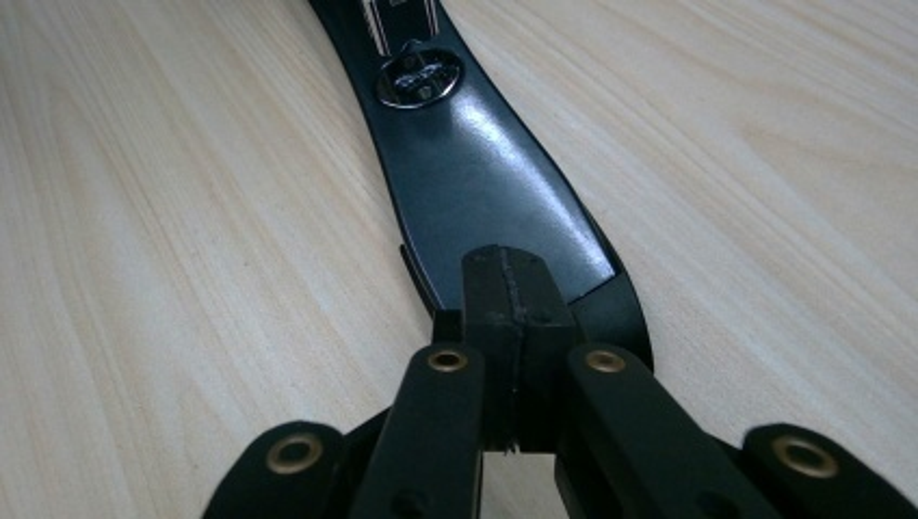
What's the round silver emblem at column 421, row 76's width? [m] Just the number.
0.025
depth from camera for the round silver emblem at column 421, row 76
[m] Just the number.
0.147
